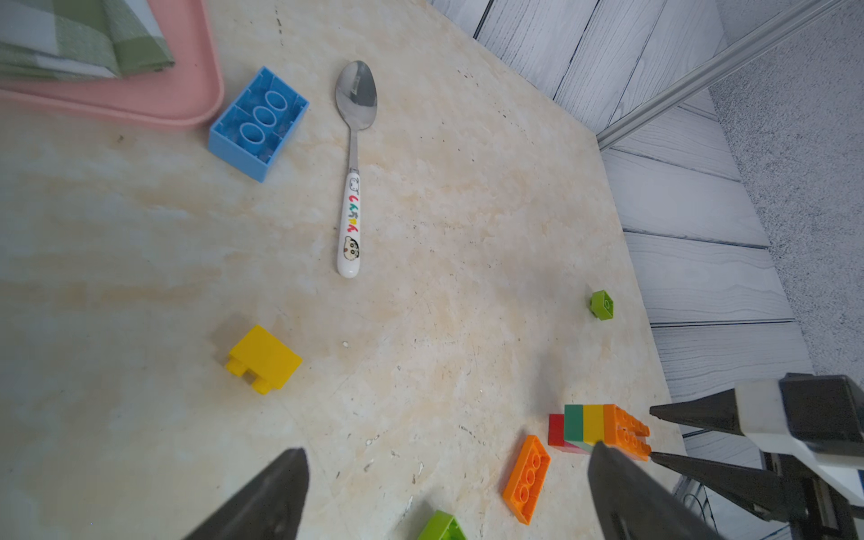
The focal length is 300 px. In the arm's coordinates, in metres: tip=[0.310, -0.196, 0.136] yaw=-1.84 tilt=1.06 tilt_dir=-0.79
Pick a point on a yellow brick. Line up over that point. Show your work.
Yellow brick: at (263, 359)
Spot straight below the gripper: (307, 440)
Gap right in the picture ≈ -0.035 m
Gap up in the picture ≈ 0.039 m
Picture right, in the arm's axes = (cos(yaw), sin(yaw)) = (cos(-1.84), sin(-1.84)) = (-0.266, -0.964)
Picture up, in the arm's axes = (-sin(yaw), cos(yaw)) = (0.964, -0.266)
Move = gap right × picture right + gap up × picture up = -0.035 × (-0.266, -0.964) + 0.039 × (0.964, -0.266) = (0.047, 0.023) m
Target = tip + move = (0.310, -0.196) + (0.047, 0.023) = (0.357, -0.173) m
Length of the move = √(0.047² + 0.023²) = 0.052 m
Lined up before the move (within 0.02 m)? 0.052 ≥ 0.02, so no
